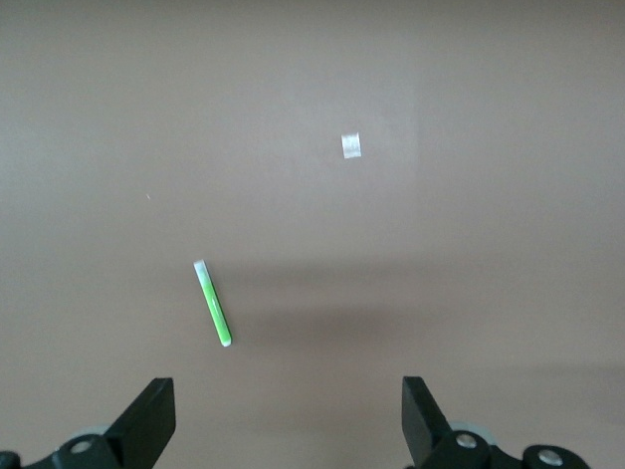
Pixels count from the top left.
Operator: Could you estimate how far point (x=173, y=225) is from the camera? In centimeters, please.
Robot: 56.5 cm.
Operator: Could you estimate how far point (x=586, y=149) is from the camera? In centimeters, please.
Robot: 52.3 cm.
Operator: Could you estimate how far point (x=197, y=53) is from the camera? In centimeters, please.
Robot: 53.4 cm.
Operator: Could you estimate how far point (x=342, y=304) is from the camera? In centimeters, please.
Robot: 56.6 cm.
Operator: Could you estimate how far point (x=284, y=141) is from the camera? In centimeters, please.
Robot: 54.3 cm.
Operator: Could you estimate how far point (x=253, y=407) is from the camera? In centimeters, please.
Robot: 59.2 cm.
